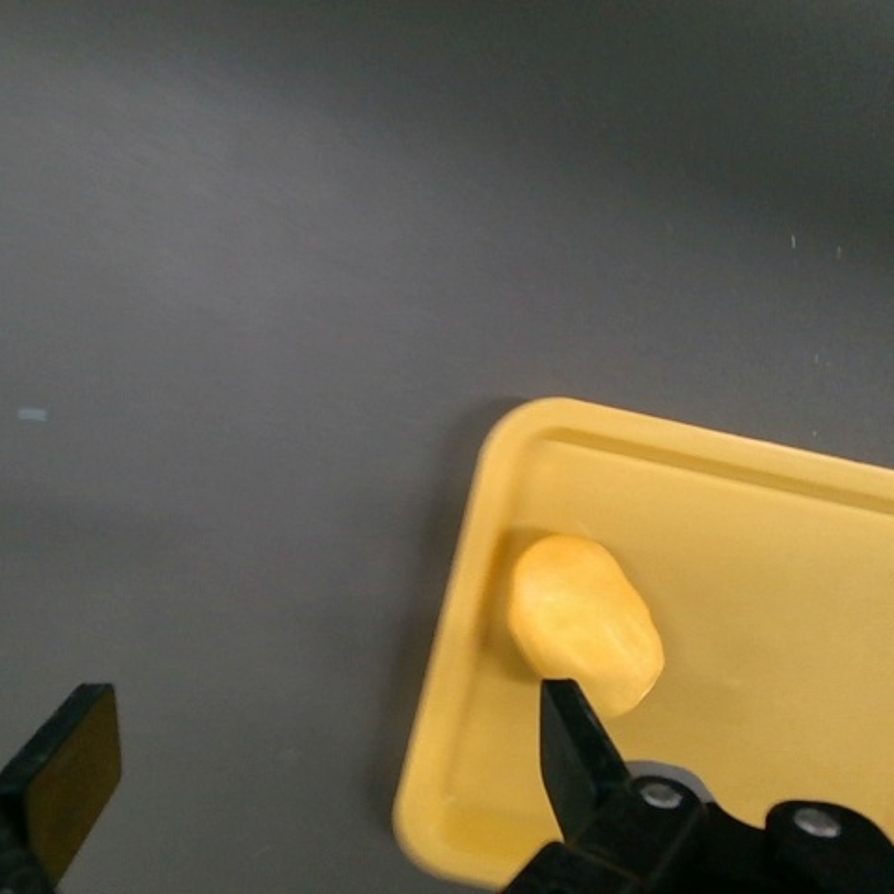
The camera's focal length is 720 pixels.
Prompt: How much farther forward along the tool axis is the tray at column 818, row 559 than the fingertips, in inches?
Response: 8.3 inches

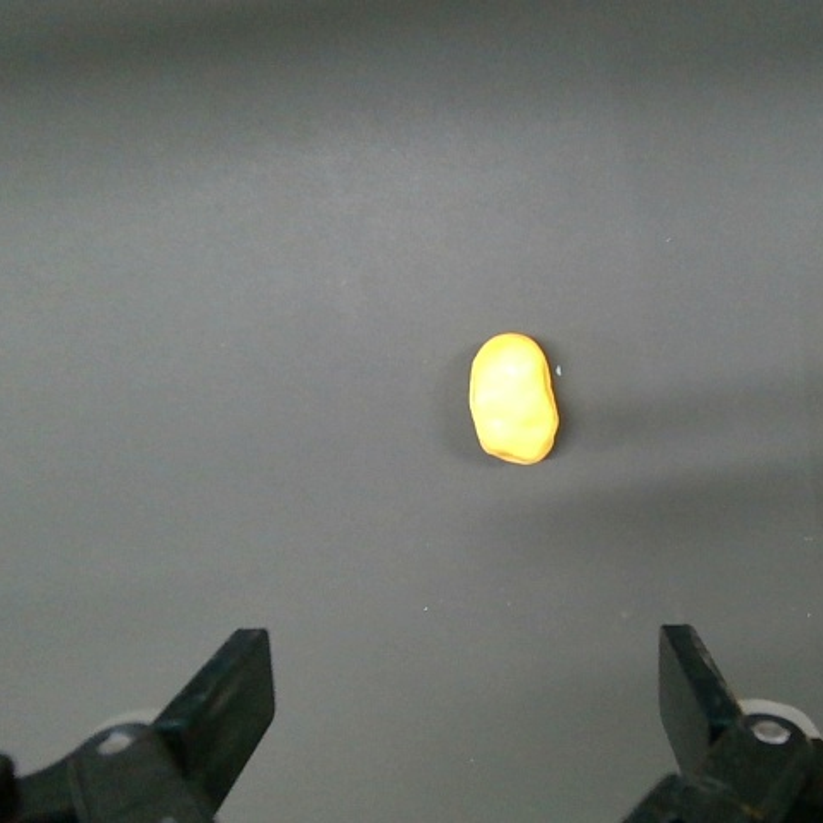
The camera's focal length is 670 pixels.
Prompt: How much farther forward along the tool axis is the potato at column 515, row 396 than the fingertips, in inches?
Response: 11.3 inches

